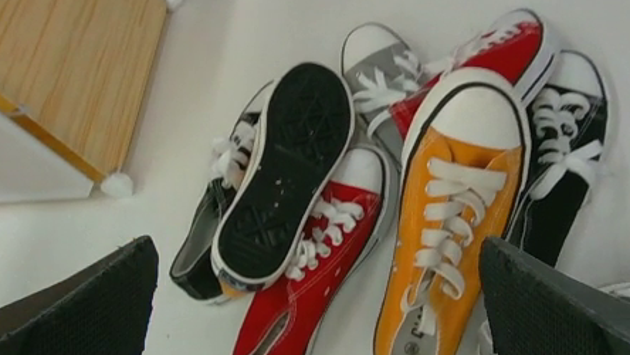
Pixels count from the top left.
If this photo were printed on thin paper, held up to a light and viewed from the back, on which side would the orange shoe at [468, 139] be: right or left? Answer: left
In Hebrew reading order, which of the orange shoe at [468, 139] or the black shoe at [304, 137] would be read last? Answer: the black shoe
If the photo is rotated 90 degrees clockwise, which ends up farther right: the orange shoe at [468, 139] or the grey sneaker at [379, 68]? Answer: the grey sneaker
